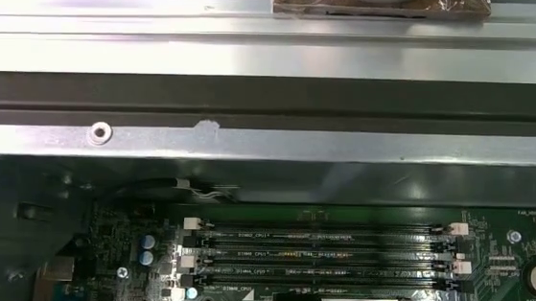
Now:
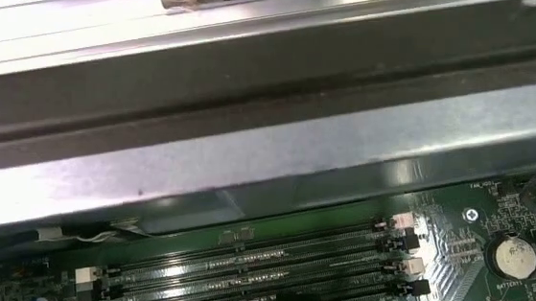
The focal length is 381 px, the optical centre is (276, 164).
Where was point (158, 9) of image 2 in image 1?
[269, 12]
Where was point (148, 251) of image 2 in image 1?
[239, 215]
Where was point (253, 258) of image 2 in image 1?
[325, 237]
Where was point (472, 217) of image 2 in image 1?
[515, 238]
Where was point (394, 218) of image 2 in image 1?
[452, 225]
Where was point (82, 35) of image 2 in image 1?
[202, 23]
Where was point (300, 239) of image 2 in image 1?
[367, 228]
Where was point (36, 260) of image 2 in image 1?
[146, 205]
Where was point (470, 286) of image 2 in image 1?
[503, 296]
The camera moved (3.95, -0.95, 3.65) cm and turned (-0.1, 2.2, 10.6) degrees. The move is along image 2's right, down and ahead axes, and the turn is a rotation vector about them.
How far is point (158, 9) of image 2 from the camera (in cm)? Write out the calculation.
In image 1: (269, 12)
Lens distortion: small
With the camera's turn undone = (269, 12) rotated by (0.1, -2.2, -10.6) degrees = (226, 16)
Disparity in x = 226 − 158 = 68 px
Pixels from centre = 226 − 276 = -50 px
Depth = (focal length × move right − pixels from centre × move ahead) / disparity = (381 × 3.95 − (-50) × 3.65) / 68 = (1504.95 − (-182.5)) / 68 = 1687.45 / 68 = 24.8 cm
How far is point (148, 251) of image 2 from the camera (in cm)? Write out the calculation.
In image 1: (239, 215)
Lens distortion: small
With the camera's turn undone = (239, 215) rotated by (0.1, -2.2, -10.6) degrees = (234, 222)
Disparity in x = 234 − 148 = 86 px
Pixels from centre = 234 − 276 = -42 px
Depth = (focal length × move right − pixels from centre × move ahead) / disparity = (381 × 3.95 − (-42) × 3.65) / 86 = (1504.95 − (-153.3)) / 86 = 1658.25 / 86 = 19.3 cm
